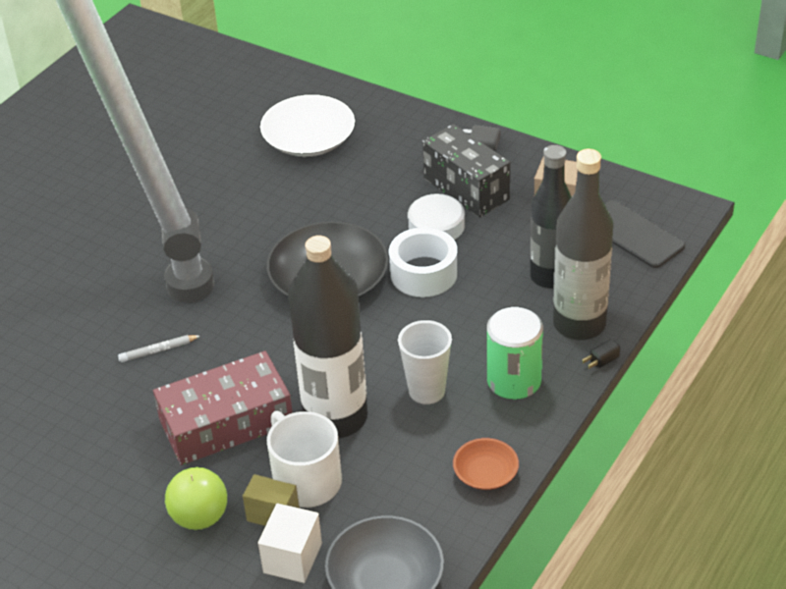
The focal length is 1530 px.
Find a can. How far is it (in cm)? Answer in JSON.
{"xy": [437, 215], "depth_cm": 232.4}
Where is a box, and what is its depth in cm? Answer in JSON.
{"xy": [467, 170], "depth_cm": 233.3}
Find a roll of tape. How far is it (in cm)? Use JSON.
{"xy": [423, 276], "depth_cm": 221.9}
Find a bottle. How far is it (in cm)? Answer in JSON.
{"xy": [583, 256], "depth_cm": 205.9}
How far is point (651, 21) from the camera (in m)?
4.034
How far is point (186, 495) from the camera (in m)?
1.910
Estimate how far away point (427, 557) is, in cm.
188.9
